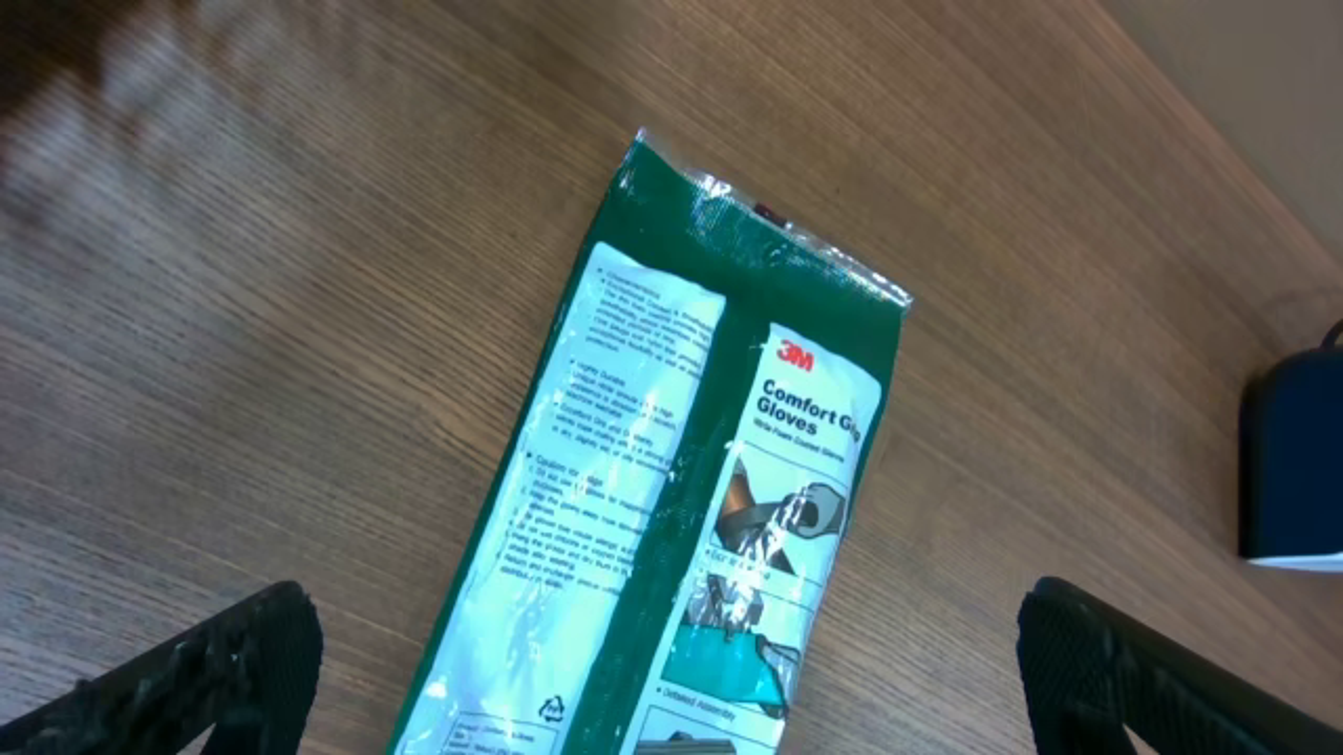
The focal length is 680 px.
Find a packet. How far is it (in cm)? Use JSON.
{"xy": [622, 630], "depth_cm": 22.2}
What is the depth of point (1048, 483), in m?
0.32
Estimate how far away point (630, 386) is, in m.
0.23
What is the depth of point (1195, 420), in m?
0.37
